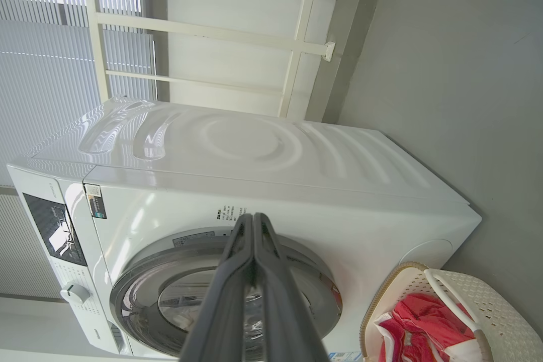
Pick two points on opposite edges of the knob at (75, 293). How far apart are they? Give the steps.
Physical span ≈ 5.6 cm
Opposite edges: (66, 284), (84, 302)
Span in the image = √((84 − 66)² + (302 − 284)²) = 25 px
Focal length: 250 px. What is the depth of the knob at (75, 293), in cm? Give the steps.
Depth = focal length × physical span / span in the image = 250 × 5.6 / 25 = 56.0 cm
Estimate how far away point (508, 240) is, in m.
0.426
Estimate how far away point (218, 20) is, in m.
1.161
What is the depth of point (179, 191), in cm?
40.5
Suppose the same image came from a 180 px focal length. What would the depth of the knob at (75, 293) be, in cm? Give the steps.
Depth = focal length × physical span / span in the image = 180 × 5.6 / 25 = 40.3 cm
